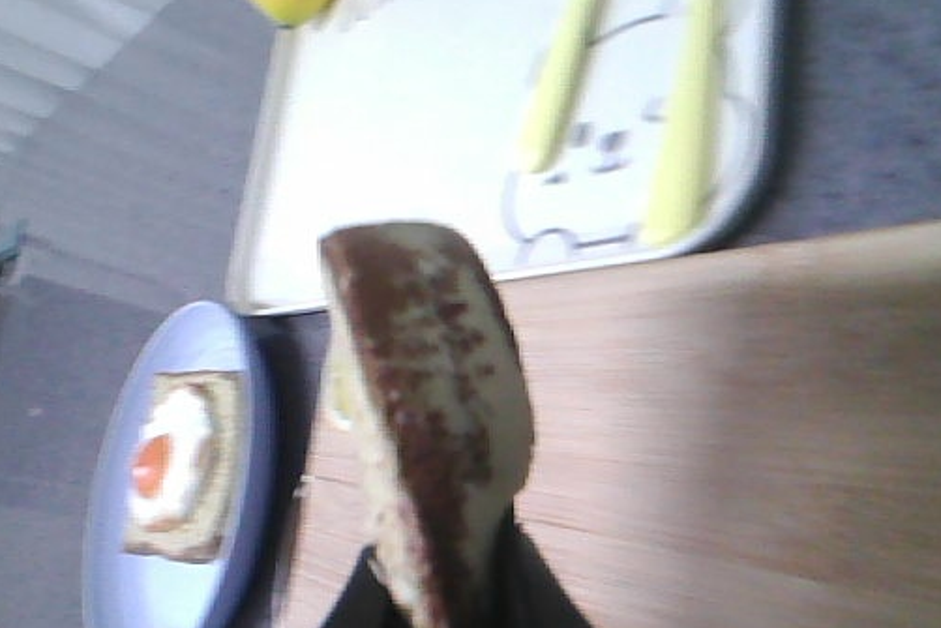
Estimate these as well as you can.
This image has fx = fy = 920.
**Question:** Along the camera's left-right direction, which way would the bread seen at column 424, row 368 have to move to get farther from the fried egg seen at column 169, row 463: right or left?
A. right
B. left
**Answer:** A. right

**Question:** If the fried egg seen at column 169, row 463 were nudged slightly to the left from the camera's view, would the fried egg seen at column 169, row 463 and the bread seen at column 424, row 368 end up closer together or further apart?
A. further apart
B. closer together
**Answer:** A. further apart

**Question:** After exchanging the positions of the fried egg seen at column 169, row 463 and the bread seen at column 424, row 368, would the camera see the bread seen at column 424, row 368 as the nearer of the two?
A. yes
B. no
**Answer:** B. no

